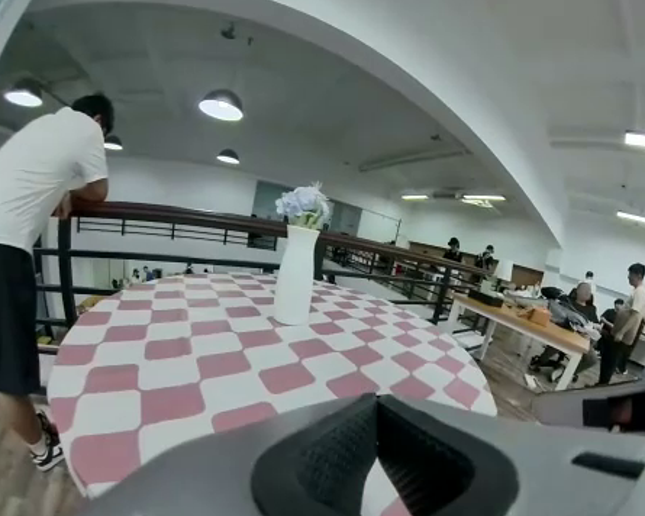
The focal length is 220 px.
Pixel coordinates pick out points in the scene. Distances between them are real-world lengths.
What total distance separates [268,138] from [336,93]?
2.75 meters

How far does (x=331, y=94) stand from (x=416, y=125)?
162.0 cm

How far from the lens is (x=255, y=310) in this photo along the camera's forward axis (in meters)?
0.58

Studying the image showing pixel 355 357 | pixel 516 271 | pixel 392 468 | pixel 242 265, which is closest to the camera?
pixel 392 468

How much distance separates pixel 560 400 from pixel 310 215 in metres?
0.50

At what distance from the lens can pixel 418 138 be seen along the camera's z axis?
159.01 inches

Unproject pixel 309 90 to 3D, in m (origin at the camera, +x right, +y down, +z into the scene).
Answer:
(-0.342, -2.866, 3.436)

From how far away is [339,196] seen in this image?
262.14 inches

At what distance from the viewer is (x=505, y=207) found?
446.0cm

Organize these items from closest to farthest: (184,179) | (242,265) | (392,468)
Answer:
(392,468), (242,265), (184,179)

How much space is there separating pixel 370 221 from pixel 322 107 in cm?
371.3

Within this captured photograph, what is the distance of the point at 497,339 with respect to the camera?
2.42m

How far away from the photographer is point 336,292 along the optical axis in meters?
0.92

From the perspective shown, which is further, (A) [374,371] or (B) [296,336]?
(B) [296,336]

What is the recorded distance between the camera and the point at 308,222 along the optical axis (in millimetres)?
503

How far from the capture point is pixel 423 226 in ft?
20.75

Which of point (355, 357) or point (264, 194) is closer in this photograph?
point (355, 357)

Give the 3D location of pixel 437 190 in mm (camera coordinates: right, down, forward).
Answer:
(3290, -2113, 5870)

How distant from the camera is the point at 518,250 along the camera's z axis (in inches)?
162.07

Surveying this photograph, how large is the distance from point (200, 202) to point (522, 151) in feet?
21.88

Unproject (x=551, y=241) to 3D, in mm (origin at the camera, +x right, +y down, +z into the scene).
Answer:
(4956, -582, 3240)

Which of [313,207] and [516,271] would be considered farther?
[516,271]

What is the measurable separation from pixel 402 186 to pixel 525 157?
4.76 meters
